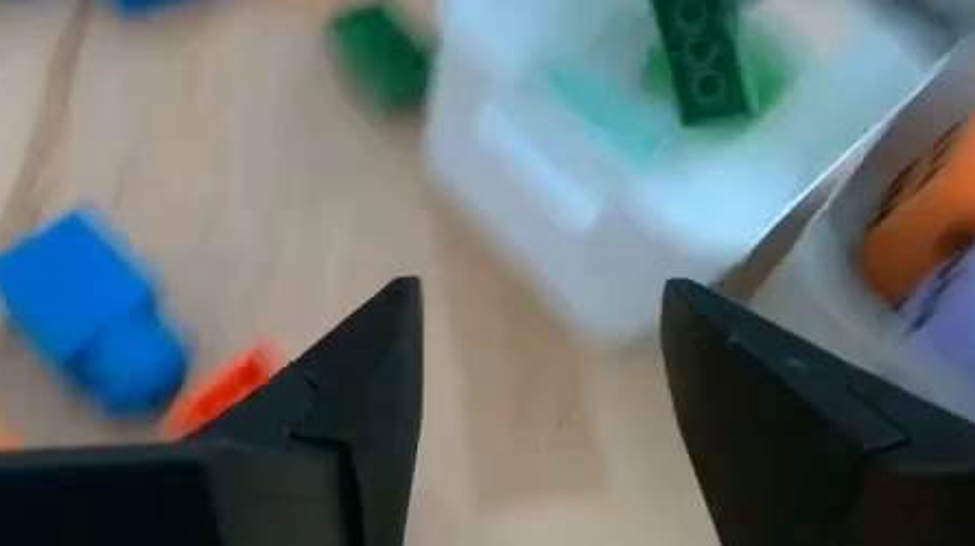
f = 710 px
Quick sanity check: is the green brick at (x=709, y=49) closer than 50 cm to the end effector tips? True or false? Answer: true
